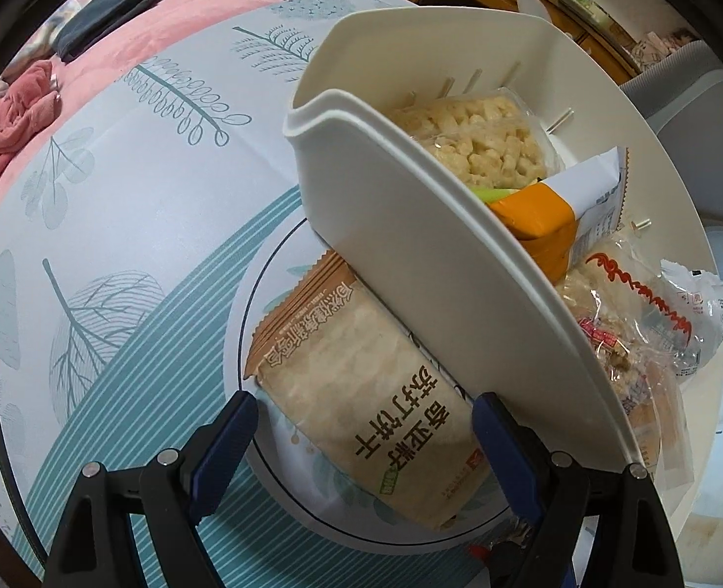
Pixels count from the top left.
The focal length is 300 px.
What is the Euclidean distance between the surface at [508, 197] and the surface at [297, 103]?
2.8 inches.

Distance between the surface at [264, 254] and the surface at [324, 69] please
3.2 inches.

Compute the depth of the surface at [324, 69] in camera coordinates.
2.9 inches.

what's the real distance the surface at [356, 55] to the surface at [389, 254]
2.7 inches.

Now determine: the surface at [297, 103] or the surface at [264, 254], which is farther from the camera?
The surface at [264, 254].

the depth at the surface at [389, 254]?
3.5 inches.

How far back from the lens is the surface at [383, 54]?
3.3 inches.

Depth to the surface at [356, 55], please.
3.0 inches.

